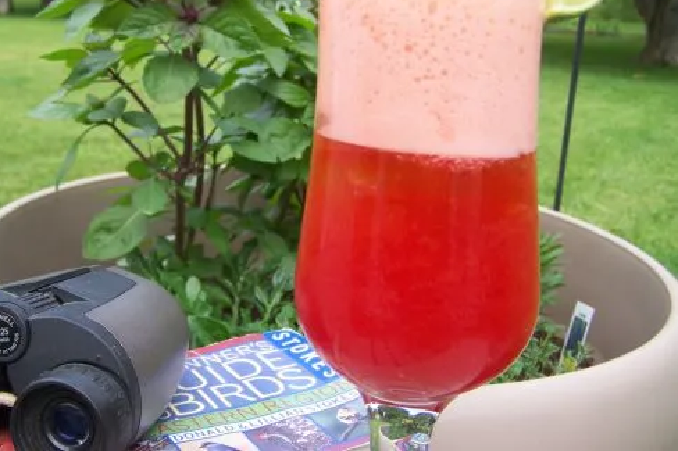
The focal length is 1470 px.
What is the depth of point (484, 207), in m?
0.74
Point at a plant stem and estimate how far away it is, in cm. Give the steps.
Location: (184, 165)
Edges: (181, 257), (189, 49)
Apparent size = √((189 − 181)² + (257 − 49)²) = 208 px
Real size ≈ 16.0 cm
Distance = focal length × real size ÷ apparent size = 1470 × 16.0 ÷ 208 = 113.1 cm
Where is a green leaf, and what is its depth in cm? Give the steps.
Location: (277, 142)
Edges: (236, 153), (309, 133)
Apparent size = √((309 − 236)² + (153 − 133)²) = 76 px
Real size ≈ 5.5 cm
Distance = focal length × real size ÷ apparent size = 1470 × 5.5 ÷ 76 = 106.4 cm
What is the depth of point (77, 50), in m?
1.06
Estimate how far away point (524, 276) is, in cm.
75.9
